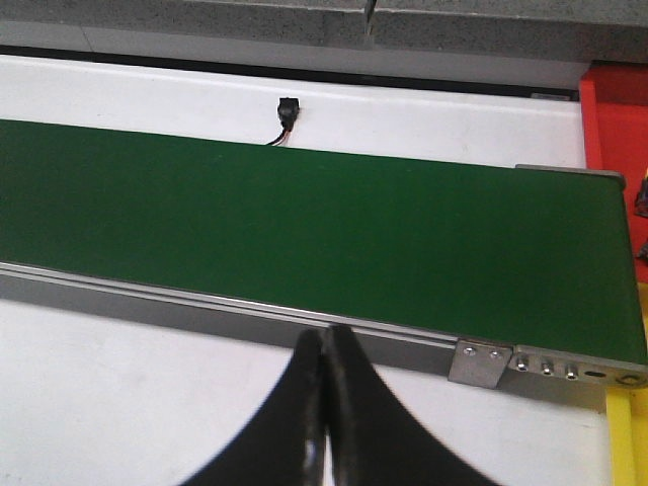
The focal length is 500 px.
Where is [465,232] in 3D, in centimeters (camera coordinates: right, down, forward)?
(10.3, 0.1, 35.8)

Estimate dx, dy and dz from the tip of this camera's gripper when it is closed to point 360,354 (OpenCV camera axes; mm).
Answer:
(5, -8, -21)

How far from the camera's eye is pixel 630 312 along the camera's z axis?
12.35 inches

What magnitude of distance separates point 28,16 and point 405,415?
2.323 feet

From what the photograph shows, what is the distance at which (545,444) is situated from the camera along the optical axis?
336 mm

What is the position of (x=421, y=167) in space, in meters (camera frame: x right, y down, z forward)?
(0.080, -0.051, 0.396)

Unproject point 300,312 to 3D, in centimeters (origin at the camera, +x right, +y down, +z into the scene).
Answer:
(-1.4, 5.5, 33.6)

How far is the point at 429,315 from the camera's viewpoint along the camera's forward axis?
32.3 centimetres

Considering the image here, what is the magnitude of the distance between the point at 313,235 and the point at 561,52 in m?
0.311

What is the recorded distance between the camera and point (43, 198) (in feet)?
1.371

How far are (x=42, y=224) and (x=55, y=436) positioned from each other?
16.2 centimetres

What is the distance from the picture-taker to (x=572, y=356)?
0.978 feet

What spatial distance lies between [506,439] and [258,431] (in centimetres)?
31.9

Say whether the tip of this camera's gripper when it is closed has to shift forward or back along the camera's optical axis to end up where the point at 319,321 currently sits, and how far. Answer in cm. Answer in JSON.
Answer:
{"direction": "forward", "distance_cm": 21.9}

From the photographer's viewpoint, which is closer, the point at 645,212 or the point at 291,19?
the point at 645,212

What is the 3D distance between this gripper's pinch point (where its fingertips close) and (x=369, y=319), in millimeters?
212

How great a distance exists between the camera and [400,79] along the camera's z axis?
0.565 meters

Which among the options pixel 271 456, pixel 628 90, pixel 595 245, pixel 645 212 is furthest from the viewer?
pixel 628 90

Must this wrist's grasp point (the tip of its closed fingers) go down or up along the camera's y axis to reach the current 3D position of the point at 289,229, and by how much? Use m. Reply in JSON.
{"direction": "up", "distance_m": 0.033}

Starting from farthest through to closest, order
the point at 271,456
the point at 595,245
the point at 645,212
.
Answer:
the point at 645,212
the point at 595,245
the point at 271,456

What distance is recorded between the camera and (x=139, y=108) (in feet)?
1.914

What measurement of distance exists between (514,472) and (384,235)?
177 mm

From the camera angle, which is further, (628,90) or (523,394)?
(628,90)

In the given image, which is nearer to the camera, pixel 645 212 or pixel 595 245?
pixel 595 245

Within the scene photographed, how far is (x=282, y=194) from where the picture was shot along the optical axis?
0.394 meters

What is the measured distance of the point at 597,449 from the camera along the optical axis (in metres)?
0.331

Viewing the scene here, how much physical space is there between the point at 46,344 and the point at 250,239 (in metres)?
0.200
